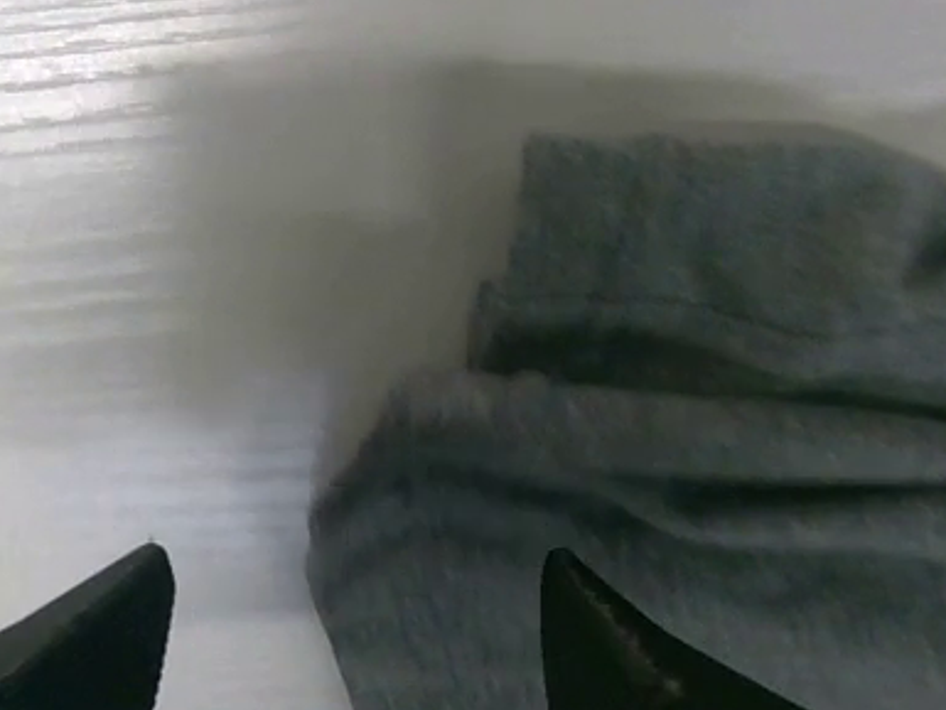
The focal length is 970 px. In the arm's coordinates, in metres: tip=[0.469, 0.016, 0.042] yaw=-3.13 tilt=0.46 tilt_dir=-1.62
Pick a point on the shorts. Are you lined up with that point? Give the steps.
Shorts: pixel (782, 475)
Going straight down, the gripper lands at: (351, 494)
Gap right in the image ≈ 0.071 m
Gap up in the image ≈ 0.009 m
Image right, in the arm's axes = (cos(yaw), sin(yaw)) = (cos(-3.13), sin(-3.13)) = (-1.000, -0.012)
Image up, in the arm's axes = (-sin(yaw), cos(yaw)) = (0.012, -1.000)
Move = gap right * image right + gap up * image up = 0.071 * (-1.000, -0.012) + 0.009 * (0.012, -1.000) = (-0.071, -0.010) m
Goal = tip + move = (0.469, 0.016) + (-0.071, -0.010) = (0.398, 0.006) m
Length of the move = sqrt((-0.071)^2 + (-0.010)^2) = 0.072 m
Lined up (within 0.02 m)? 0.072 >= 0.02, so no
